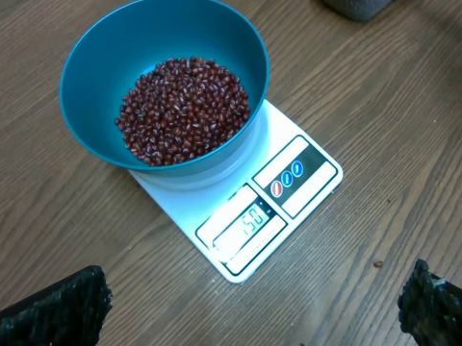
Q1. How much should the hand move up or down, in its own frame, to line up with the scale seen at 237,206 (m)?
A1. 0.083 m down

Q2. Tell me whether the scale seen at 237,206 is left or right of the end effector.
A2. left

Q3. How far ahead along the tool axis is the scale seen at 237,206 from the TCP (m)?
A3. 0.179 m

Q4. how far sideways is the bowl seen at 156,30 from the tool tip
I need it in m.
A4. 0.100 m to the left

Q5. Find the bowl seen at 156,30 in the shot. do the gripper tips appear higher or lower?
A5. lower

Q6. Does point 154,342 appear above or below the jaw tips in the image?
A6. below

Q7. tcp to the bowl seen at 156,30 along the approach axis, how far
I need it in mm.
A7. 256 mm

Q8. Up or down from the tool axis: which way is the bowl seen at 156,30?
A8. up

